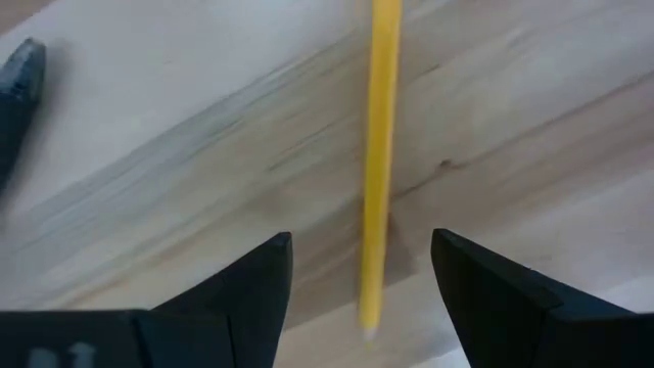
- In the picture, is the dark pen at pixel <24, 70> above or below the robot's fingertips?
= above
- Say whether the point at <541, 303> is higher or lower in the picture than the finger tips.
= lower
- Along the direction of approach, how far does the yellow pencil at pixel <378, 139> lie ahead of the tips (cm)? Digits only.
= 0.6
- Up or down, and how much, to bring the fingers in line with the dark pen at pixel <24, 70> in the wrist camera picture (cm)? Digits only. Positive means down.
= -5.5
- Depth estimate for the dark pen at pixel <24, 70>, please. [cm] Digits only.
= 9.3
